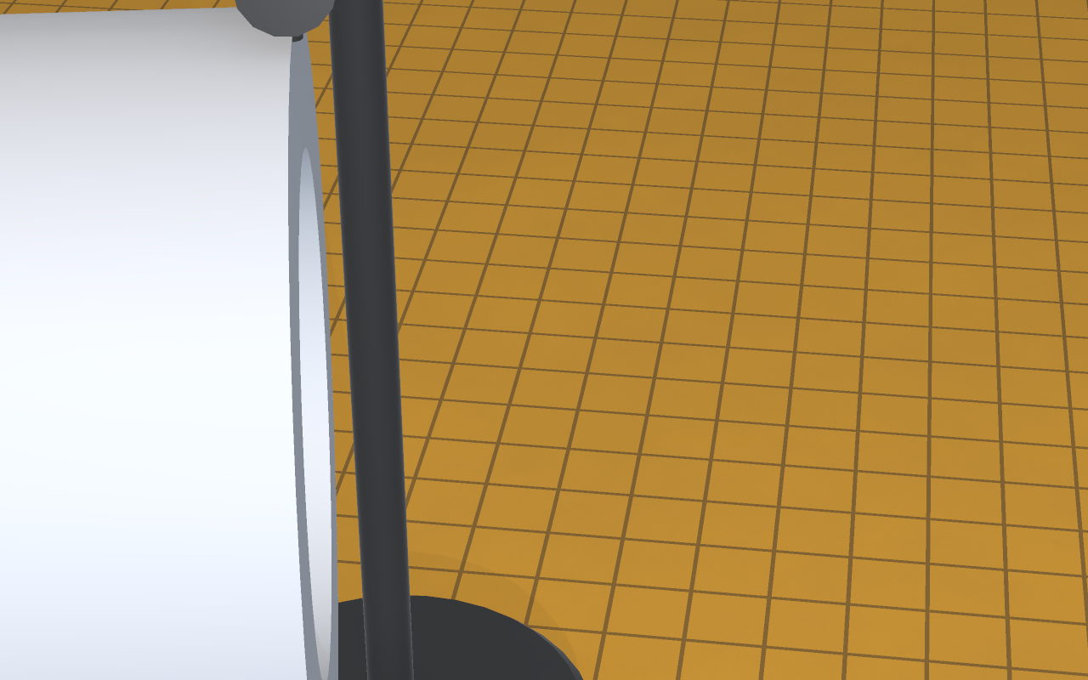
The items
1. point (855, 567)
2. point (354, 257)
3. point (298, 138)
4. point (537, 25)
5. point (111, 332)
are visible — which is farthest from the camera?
point (537, 25)

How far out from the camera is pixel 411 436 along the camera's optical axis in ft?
2.363

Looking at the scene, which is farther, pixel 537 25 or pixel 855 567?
pixel 537 25

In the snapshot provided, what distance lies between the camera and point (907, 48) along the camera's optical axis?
3.153ft

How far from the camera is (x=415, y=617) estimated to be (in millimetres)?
622

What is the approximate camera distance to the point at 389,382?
0.532 meters

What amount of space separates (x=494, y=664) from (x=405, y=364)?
0.564 feet

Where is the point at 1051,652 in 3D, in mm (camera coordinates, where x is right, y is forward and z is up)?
(137, 630, -84)

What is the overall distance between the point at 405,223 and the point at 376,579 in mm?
294

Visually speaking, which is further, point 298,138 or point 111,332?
point 298,138

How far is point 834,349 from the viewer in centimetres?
76.2

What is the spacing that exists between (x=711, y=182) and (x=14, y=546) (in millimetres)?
606

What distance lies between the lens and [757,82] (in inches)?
36.80

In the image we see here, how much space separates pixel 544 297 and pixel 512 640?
20.2 cm

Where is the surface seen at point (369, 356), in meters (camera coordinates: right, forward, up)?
(-0.039, 0.527, -0.004)

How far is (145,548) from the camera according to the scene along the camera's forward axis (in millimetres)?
276

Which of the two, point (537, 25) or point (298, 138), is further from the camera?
point (537, 25)

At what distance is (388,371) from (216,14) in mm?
223

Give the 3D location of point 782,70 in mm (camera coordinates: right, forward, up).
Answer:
(96, 943, 108)

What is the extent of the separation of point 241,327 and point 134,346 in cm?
1.3

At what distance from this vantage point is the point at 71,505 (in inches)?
10.78

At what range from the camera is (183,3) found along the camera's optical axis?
39.56 inches

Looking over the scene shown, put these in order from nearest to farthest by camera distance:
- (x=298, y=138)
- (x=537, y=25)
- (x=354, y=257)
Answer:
(x=298, y=138) < (x=354, y=257) < (x=537, y=25)
